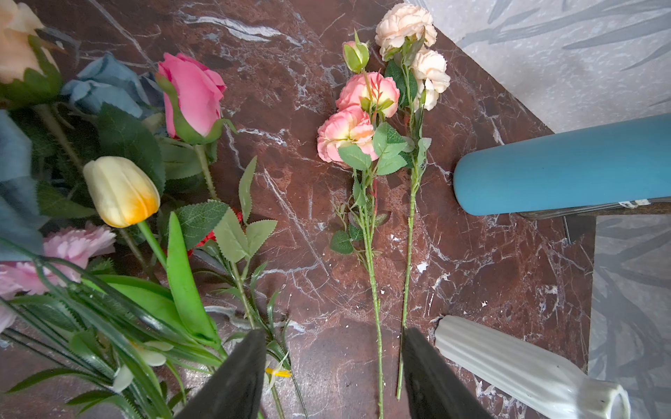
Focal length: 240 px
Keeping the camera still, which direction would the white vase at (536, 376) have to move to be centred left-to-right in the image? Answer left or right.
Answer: left
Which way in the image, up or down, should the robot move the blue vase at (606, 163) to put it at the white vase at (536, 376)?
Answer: down
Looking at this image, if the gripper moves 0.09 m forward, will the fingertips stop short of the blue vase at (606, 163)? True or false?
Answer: true
